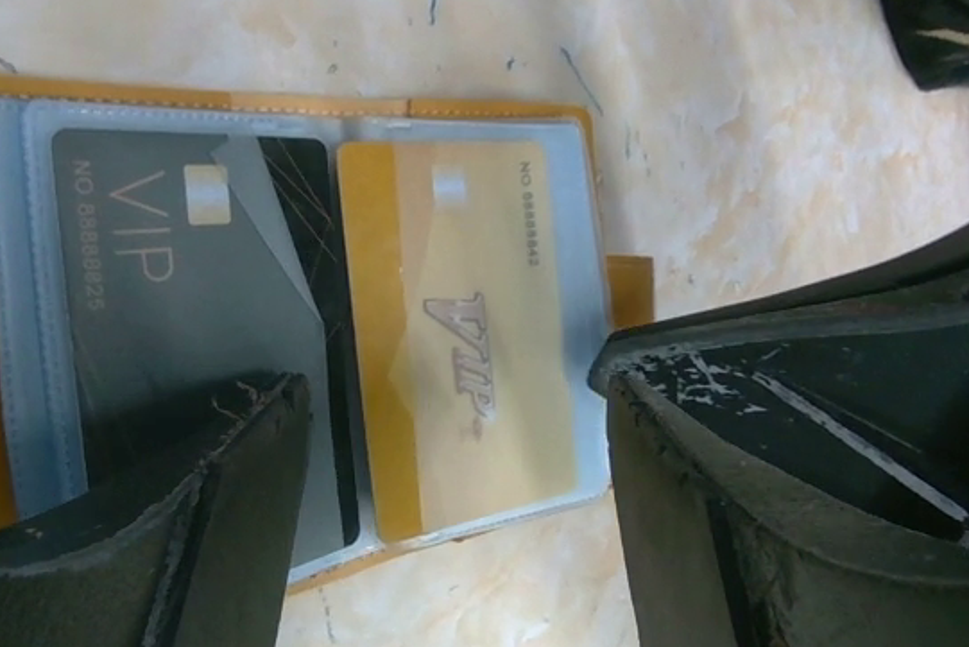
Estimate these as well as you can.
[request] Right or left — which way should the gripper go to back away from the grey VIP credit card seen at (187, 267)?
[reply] right
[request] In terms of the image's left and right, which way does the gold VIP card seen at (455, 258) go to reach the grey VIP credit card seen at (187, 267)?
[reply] left
